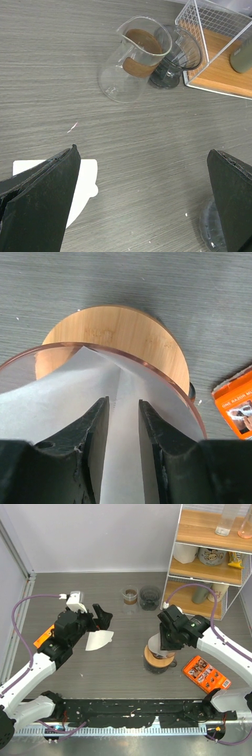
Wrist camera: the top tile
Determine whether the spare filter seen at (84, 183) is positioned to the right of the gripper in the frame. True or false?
False
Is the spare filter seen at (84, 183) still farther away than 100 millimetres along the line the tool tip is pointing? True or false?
False
